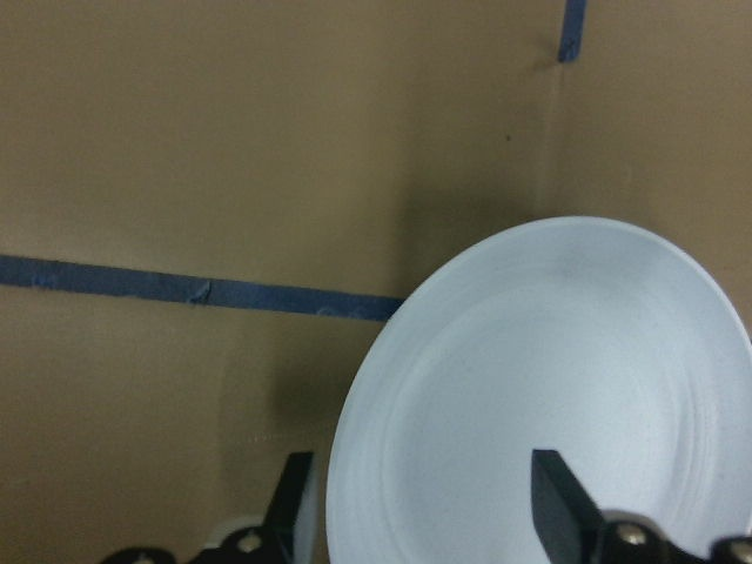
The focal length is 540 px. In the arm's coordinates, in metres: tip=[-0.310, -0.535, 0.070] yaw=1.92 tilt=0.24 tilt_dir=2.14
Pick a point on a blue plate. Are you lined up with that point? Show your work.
Blue plate: pixel (387, 387)
Where the gripper would land: (379, 424)
Error right in the picture ≈ 0.003 m
Error up in the picture ≈ 0.015 m
Picture right, in the arm's axes = (cos(yaw), sin(yaw)) = (cos(1.92), sin(1.92)) = (-0.342, 0.940)
Picture up, in the arm's axes = (-sin(yaw), cos(yaw)) = (-0.940, -0.342)
Move = error right * picture right + error up * picture up = 0.003 * (-0.342, 0.940) + 0.015 * (-0.940, -0.342) = (-0.015, -0.002) m
Target = tip + move = (-0.310, -0.535) + (-0.015, -0.002) = (-0.325, -0.537) m
Length of the move = sqrt((-0.015)^2 + (-0.002)^2) = 0.015 m
Lined up (within 0.02 m)? 0.015 < 0.02, so yes
